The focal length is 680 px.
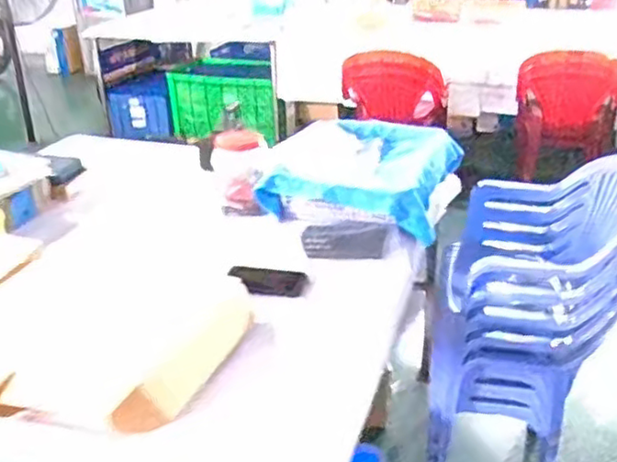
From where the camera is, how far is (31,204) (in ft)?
5.418

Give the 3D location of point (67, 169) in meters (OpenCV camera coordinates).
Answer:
(-0.627, -0.162, 1.800)

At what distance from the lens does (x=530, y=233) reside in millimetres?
1845

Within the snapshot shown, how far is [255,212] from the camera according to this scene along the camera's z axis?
166.4cm

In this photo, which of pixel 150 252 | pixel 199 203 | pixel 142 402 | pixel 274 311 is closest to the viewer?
pixel 142 402

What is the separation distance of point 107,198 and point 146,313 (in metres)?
0.631

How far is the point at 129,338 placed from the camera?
3.760 ft

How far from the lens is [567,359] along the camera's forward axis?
144.8 cm

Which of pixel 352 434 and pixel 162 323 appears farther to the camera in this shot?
pixel 162 323

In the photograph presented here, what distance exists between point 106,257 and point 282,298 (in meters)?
0.430

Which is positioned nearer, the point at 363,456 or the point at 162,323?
the point at 162,323

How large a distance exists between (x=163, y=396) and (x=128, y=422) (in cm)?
11.7

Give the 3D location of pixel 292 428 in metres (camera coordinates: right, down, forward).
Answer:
(-0.024, 0.292, 1.003)

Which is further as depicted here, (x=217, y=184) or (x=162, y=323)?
(x=217, y=184)

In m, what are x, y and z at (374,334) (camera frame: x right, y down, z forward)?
(0.115, 0.180, 1.179)

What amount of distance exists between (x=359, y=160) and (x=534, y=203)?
492 millimetres

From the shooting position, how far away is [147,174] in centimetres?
190.3

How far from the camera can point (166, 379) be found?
1076 mm

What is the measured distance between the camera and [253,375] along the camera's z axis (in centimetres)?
107.3

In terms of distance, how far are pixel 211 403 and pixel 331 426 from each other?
187 millimetres

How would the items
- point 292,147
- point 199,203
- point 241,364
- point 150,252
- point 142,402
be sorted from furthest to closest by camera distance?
point 292,147, point 199,203, point 150,252, point 241,364, point 142,402

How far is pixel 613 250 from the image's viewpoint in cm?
139.9

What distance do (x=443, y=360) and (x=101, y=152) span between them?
119.3 cm
